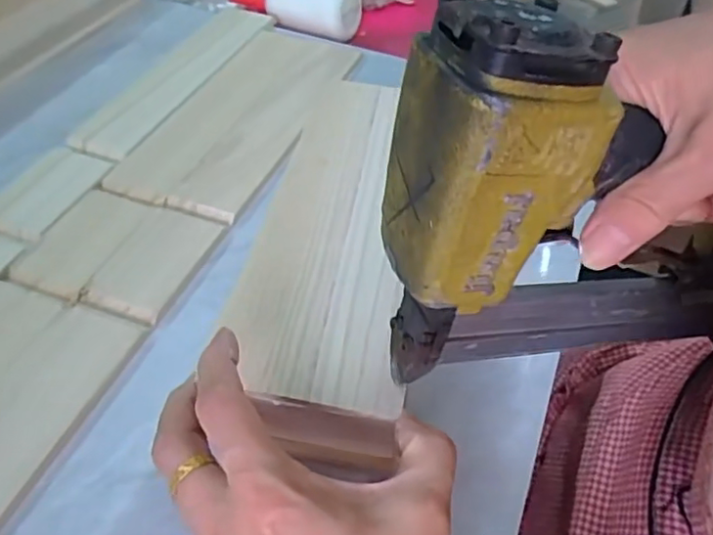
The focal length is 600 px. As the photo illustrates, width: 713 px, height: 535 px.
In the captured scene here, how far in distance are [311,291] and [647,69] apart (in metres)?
0.193

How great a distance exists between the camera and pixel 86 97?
1.859 ft

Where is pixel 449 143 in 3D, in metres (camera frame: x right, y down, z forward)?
(0.029, -0.038, 0.186)

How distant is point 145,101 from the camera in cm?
54.2

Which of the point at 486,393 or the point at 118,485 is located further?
the point at 486,393

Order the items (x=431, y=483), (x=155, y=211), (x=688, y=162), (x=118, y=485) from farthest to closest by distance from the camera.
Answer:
(x=155, y=211), (x=118, y=485), (x=431, y=483), (x=688, y=162)

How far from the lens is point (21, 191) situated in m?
0.463

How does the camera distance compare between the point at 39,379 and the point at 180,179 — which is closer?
the point at 39,379

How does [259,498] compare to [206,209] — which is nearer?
[259,498]

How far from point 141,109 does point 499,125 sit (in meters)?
0.435

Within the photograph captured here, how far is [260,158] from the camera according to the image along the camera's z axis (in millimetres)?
493

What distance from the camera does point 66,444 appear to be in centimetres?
32.9

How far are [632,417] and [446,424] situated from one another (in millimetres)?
110

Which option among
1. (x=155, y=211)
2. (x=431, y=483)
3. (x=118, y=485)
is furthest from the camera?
(x=155, y=211)

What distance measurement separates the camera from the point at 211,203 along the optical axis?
0.453 m

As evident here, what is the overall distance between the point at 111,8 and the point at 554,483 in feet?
2.072

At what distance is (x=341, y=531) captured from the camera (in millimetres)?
223

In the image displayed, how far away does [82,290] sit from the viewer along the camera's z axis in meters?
0.394

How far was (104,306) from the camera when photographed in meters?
0.388

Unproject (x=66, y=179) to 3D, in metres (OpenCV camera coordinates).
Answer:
(-0.225, -0.068, 0.470)

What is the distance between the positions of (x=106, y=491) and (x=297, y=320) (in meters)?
0.132

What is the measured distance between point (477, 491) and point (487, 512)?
11 mm

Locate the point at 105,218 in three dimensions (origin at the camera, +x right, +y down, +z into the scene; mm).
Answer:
(-183, -36, 443)
